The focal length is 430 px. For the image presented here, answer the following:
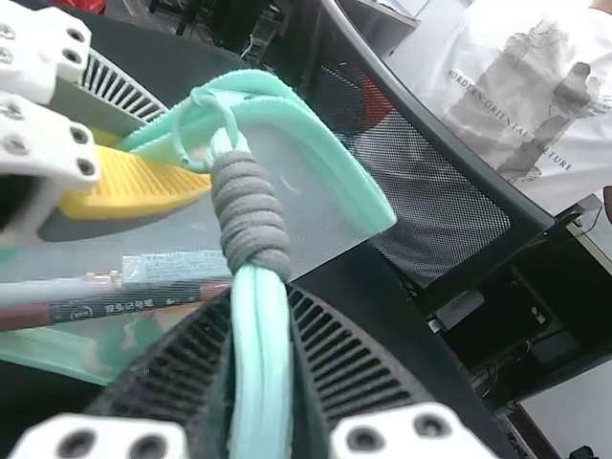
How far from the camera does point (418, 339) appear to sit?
0.470m

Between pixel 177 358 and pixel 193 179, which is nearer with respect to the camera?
pixel 177 358

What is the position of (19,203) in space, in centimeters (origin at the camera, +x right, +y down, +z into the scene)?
(-7.9, -0.7, 11.4)

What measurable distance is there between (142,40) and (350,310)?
41.5 centimetres

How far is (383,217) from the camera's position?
21.0 centimetres

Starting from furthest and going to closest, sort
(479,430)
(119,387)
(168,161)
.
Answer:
(479,430) → (168,161) → (119,387)

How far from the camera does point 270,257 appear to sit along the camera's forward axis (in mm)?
116

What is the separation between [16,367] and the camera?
0.867 ft

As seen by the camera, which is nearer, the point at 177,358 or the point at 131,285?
the point at 177,358

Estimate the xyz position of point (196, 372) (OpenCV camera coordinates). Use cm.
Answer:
(-2.6, 3.0, 9.1)

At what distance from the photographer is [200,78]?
1.807ft

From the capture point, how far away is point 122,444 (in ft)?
0.224

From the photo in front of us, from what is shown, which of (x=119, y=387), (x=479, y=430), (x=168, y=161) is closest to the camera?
(x=119, y=387)

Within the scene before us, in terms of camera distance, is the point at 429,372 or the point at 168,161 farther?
the point at 429,372

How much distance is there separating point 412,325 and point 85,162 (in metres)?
0.418

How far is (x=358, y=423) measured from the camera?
0.248ft

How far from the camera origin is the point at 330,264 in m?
0.469

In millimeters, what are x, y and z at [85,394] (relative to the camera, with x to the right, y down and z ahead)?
(-148, 104, 274)

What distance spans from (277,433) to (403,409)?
0.028 meters

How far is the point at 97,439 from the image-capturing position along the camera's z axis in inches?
2.74

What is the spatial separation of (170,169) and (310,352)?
0.301 ft

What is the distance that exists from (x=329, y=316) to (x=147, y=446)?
53mm

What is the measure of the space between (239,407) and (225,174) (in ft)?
0.215
